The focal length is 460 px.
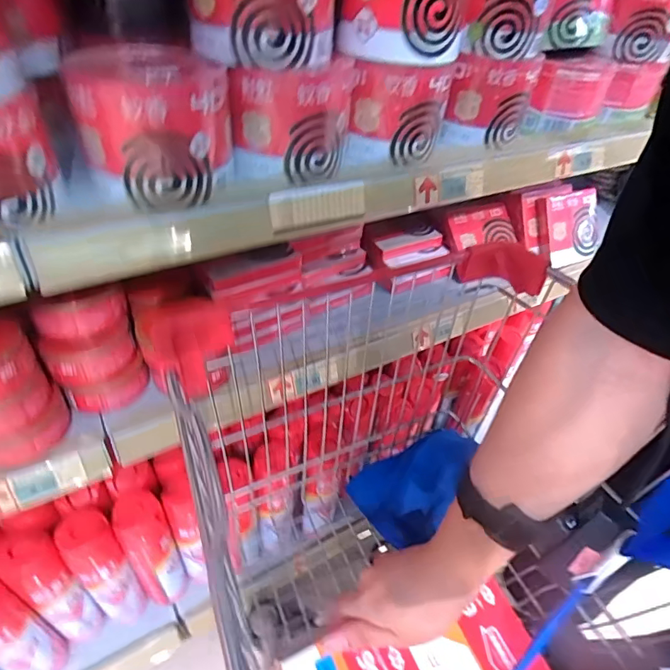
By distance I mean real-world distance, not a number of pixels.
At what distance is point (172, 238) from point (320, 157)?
0.564ft

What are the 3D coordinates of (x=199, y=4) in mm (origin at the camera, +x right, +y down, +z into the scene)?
(-119, -290, 401)

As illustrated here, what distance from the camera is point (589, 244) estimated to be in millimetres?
912

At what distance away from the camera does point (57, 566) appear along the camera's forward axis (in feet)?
1.977

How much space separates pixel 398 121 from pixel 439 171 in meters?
0.078

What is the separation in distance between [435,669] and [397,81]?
55.4cm

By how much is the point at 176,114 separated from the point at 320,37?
155 millimetres

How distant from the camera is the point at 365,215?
0.509 m

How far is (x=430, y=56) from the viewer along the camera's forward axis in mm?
462

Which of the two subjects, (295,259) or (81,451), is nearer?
(81,451)

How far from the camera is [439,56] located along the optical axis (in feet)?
1.530

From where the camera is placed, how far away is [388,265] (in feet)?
2.608

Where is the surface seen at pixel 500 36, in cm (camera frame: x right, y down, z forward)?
(18.9, -34.0, 52.0)

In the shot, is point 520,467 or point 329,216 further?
point 329,216

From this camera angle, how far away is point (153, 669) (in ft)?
2.745

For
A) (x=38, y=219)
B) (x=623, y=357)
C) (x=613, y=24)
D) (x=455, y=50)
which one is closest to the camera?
(x=623, y=357)

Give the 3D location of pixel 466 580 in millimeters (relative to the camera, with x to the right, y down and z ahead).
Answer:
(104, 193, 360)

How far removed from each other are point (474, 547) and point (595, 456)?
11.5cm

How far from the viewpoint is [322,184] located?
473mm

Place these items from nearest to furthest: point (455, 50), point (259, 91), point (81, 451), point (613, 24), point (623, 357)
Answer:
point (623, 357) → point (259, 91) → point (455, 50) → point (81, 451) → point (613, 24)

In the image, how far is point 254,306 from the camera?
666mm

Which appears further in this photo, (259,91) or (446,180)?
(446,180)

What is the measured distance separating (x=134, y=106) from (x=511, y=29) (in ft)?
1.396
